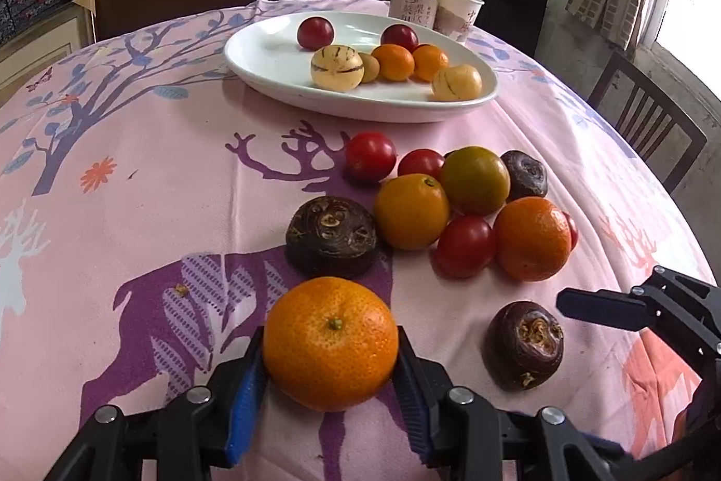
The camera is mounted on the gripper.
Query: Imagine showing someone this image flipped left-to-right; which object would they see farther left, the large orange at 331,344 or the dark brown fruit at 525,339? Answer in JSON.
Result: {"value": "the dark brown fruit"}
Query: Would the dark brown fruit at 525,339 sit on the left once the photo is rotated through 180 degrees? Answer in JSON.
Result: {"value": "yes"}
